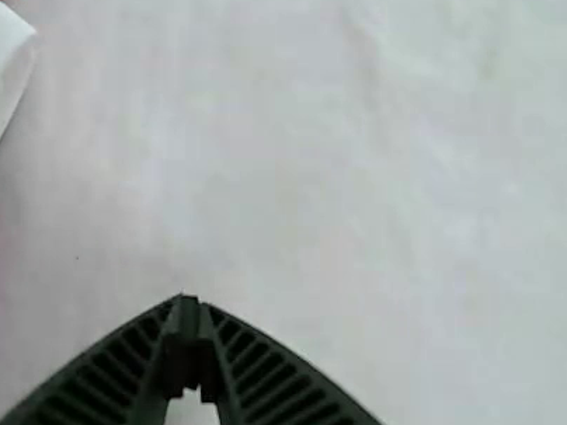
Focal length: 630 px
the spot at pixel column 0, row 7 observed depth = 5.3 inches
the spot at pixel column 11, row 303 distance from viewpoint = 5.8 inches
distance from camera to the spot at pixel column 562, row 101 = 5.6 inches
the spot at pixel column 420, row 328 to the spot at pixel column 11, row 303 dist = 3.7 inches
the spot at pixel column 170, row 232 observed depth = 5.7 inches
distance camera to the spot at pixel column 420, row 328 = 5.5 inches
